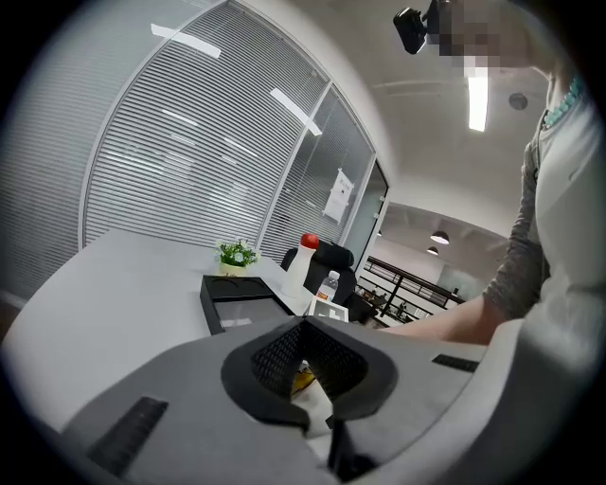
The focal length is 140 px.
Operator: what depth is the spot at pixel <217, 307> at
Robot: I'd estimate 1.0 ft.
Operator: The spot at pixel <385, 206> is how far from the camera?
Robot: 8.1 ft.
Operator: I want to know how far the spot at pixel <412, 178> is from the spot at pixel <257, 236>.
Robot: 9.8 ft
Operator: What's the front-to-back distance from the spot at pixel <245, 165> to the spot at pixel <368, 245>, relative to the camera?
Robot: 5.8 ft behind.
